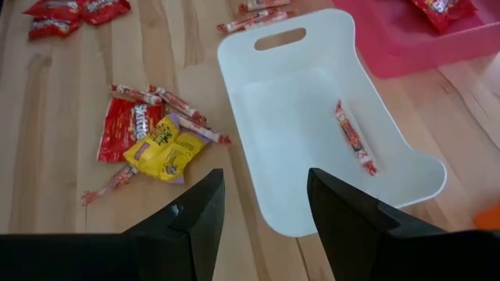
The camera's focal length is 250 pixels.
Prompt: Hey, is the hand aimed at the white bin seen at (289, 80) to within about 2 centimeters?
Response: No.

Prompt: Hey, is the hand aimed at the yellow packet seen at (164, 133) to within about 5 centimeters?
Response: No.

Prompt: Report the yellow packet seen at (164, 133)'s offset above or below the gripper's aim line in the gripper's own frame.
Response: 3.6 centimeters down.

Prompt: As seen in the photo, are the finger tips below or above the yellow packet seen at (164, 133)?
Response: Below.

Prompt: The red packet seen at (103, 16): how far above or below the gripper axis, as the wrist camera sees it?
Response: 9.9 centimeters up.

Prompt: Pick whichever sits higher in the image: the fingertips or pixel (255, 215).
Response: The fingertips.

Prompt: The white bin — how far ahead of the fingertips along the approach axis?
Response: 22.4 centimeters.

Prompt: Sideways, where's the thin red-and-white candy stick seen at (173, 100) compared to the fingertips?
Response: 10.3 centimeters left.

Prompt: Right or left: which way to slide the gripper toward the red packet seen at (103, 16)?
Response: Left.

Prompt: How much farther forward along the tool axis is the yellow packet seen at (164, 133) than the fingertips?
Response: 16.6 centimeters.

